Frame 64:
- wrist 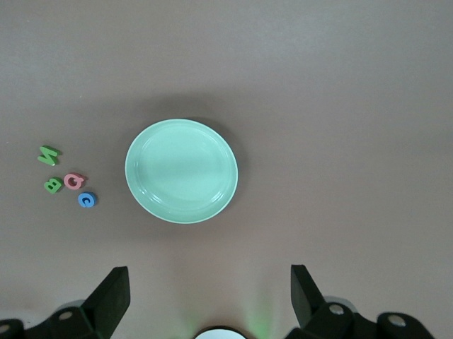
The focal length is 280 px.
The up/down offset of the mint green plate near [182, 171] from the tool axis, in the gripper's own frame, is 2 cm up.
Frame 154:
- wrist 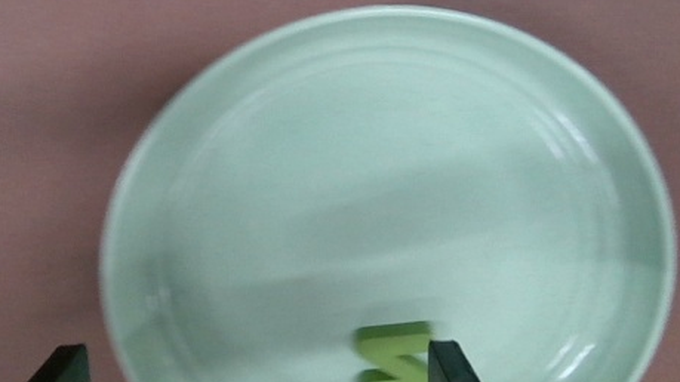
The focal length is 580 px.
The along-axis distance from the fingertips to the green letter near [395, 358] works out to 6 cm.
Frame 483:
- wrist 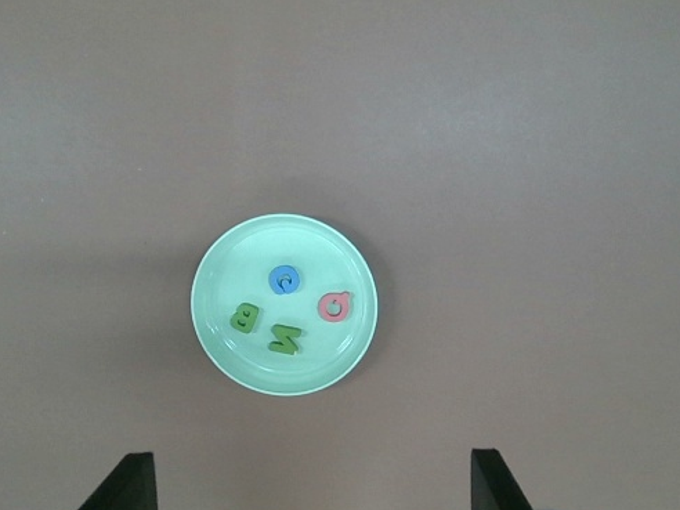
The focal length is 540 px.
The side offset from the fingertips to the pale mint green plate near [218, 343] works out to 13 cm left.
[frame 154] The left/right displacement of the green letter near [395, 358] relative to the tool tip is 5 cm right.
